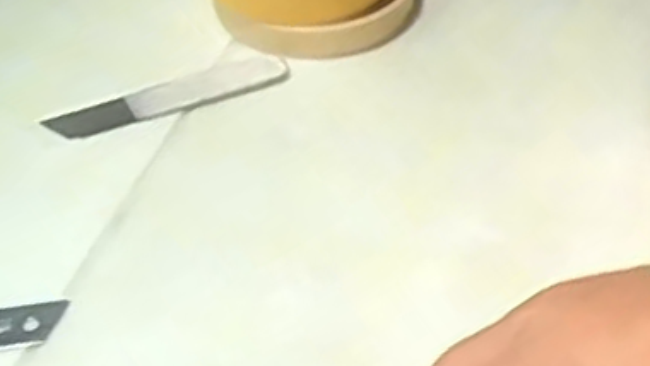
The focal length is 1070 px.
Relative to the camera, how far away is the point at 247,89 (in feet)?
1.482

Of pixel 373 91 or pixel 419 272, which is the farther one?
pixel 373 91

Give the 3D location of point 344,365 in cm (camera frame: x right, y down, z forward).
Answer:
(0.7, 6.4, 37.5)

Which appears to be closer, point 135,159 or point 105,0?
point 135,159

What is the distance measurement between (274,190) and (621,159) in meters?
0.134

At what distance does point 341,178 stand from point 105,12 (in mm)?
162

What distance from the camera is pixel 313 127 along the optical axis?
43.6 cm

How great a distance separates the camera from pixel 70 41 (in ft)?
1.586

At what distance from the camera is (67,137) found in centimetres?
43.4

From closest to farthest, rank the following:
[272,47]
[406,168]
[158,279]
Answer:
[158,279]
[406,168]
[272,47]

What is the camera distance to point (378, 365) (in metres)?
0.376

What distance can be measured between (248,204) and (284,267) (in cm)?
3.2

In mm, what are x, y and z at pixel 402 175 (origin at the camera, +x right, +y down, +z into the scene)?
(30, -3, 420)

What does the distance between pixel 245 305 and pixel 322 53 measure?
0.138 m

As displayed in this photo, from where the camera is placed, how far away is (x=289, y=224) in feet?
1.318

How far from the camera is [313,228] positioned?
0.402 meters

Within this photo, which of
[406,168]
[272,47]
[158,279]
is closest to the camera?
[158,279]

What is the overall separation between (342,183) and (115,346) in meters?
0.109

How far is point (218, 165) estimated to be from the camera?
1.377ft

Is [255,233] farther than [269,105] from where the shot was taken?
No

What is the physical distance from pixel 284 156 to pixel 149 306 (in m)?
0.086

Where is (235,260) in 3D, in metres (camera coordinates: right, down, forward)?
(-0.033, 0.029, 0.392)

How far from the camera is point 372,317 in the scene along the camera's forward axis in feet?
1.253
